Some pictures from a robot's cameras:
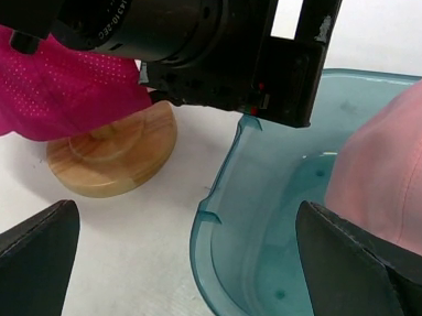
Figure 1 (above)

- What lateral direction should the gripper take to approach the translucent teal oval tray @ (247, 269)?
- right
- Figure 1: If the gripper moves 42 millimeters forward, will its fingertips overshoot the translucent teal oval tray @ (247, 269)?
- no
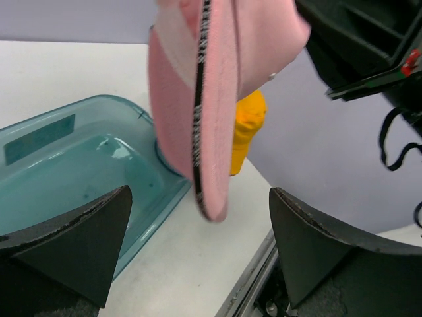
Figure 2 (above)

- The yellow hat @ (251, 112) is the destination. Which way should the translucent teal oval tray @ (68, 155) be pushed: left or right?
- right
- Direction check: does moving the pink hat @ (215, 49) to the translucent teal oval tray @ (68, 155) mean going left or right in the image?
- left
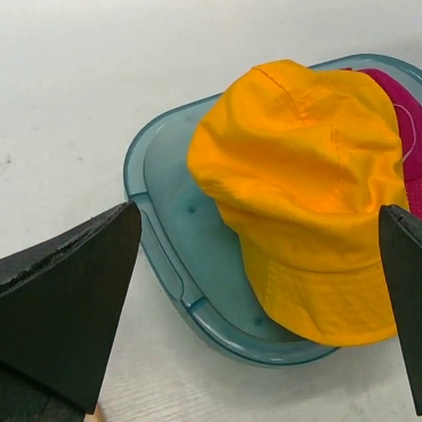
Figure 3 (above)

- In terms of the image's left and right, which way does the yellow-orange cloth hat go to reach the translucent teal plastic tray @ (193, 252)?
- left
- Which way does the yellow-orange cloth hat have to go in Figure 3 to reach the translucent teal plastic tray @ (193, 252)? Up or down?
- down
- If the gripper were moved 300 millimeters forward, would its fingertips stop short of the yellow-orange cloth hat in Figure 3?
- no
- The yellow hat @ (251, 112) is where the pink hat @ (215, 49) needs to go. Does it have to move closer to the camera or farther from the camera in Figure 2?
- farther
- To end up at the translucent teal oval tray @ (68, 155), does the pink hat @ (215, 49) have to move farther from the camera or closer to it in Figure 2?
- farther
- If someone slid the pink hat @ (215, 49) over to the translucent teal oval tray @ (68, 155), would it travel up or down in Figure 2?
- down
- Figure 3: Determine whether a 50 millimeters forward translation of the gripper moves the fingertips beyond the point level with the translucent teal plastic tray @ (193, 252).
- no
